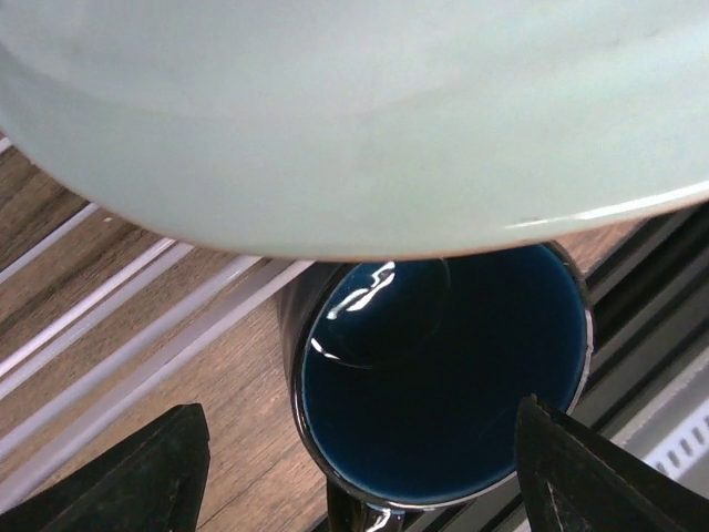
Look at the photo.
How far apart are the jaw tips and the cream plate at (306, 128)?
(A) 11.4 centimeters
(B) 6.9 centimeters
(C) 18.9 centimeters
B
